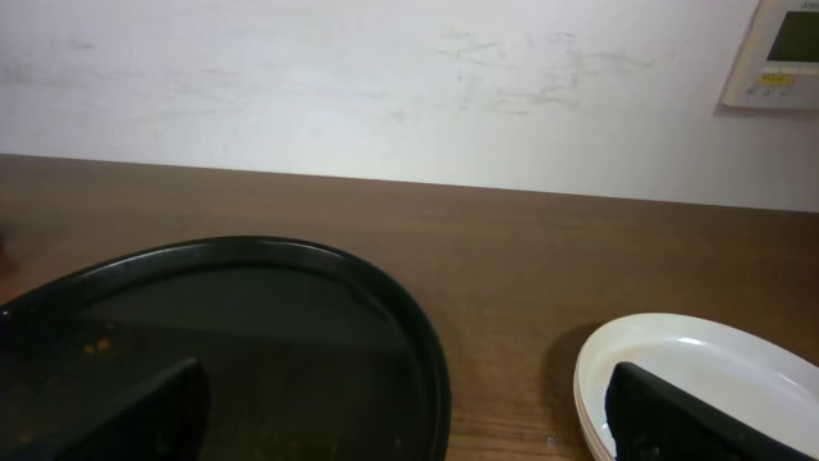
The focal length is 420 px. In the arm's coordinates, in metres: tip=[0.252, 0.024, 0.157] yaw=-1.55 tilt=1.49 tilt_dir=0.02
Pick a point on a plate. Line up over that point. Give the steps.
Plate: pixel (737, 372)
Where the gripper would land: below the image
Gap right in the image ≈ 0.257 m
Gap up in the image ≈ 0.156 m
Image right, in the arm's axes = (cos(yaw), sin(yaw)) = (cos(-1.55), sin(-1.55)) = (0.021, -1.000)
Image up, in the arm's axes = (-sin(yaw), cos(yaw)) = (1.000, 0.021)
Move = gap right · image right + gap up · image up = 0.257 · (0.021, -1.000) + 0.156 · (1.000, 0.021) = (0.161, -0.254) m
Goal = tip + move = (0.252, 0.024) + (0.161, -0.254) = (0.413, -0.230) m
Distance to move = √(0.161² + (-0.254)²) = 0.301 m
Lined up before moving (within 0.02 m)? 0.301 ≥ 0.02, so no
